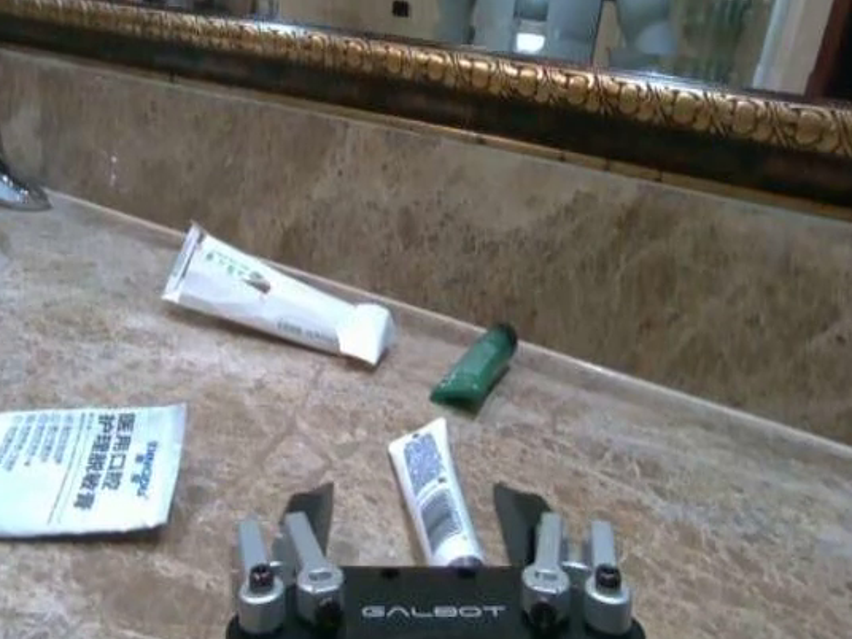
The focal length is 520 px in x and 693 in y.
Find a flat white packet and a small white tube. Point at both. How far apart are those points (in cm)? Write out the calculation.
Flat white packet: at (277, 298), depth ≈ 39.0 cm
Small white tube: at (431, 495), depth ≈ 23.4 cm
Difference across the image ≈ 12.8 cm
Depth difference = 39.0 - 23.4 = 15.6 cm
Straight-line distance = √(difference across the image² + depth difference²) = √(12.8² + 15.6²) = 20.2 cm
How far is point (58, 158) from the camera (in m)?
0.640
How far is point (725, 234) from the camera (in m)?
0.393
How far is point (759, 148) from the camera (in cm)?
37.0
